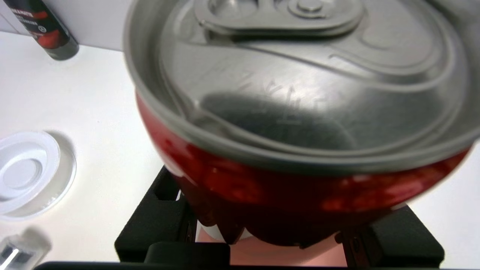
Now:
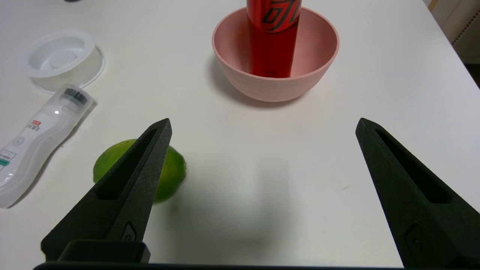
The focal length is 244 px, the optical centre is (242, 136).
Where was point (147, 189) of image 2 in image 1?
on the gripper
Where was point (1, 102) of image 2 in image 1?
out of view
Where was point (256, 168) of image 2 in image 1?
out of view
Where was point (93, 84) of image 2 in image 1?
[56, 209]
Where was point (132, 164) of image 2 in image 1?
on the gripper
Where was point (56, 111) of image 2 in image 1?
out of view
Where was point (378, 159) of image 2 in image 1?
on the gripper
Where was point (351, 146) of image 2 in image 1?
out of view
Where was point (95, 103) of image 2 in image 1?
[49, 246]
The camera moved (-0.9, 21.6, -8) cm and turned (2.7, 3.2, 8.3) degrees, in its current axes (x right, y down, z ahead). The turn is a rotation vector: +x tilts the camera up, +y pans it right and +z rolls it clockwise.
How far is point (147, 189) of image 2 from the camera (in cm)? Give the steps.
Same point in image 1: it moves with the camera, so can't triangulate
Depth by eye ≈ 9.0 cm
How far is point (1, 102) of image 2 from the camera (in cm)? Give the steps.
Same point in image 1: out of view, so can't triangulate
Depth by eye ≈ 34.3 cm
